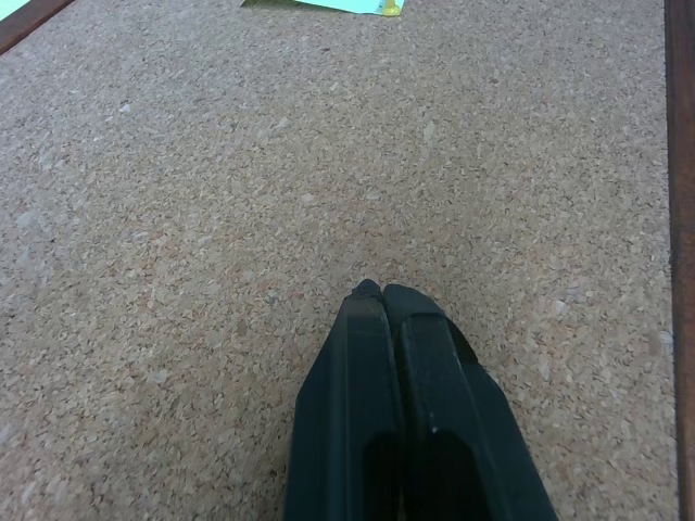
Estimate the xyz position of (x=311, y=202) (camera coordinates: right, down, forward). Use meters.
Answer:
(-0.011, -0.018, 0.123)

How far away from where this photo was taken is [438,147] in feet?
0.43

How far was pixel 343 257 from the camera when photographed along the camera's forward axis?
4.44 inches

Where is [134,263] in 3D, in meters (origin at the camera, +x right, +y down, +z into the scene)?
(-0.059, 0.000, 0.116)

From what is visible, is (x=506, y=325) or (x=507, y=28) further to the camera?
(x=507, y=28)

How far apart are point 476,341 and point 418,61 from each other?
0.11m

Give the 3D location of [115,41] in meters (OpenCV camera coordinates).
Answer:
(-0.100, -0.095, 0.180)

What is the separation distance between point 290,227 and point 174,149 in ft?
0.18

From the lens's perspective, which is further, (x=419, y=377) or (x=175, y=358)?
(x=175, y=358)

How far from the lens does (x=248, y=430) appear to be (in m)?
0.09

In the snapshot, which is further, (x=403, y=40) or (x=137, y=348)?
(x=403, y=40)

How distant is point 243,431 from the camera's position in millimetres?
91

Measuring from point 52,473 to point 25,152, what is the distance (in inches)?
4.39

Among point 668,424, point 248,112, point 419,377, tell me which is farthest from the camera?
point 248,112

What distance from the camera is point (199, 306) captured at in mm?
108

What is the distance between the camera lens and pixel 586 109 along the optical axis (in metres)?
0.14

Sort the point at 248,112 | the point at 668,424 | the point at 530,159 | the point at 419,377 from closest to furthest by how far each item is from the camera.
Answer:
the point at 419,377 < the point at 668,424 < the point at 530,159 < the point at 248,112

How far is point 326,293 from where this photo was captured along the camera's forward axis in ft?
0.35

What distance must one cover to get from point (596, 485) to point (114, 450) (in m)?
0.10

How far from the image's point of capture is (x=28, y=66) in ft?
0.57

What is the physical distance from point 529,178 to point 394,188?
3.9cm

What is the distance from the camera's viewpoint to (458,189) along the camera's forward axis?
0.12 meters

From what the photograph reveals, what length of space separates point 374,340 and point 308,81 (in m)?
0.11
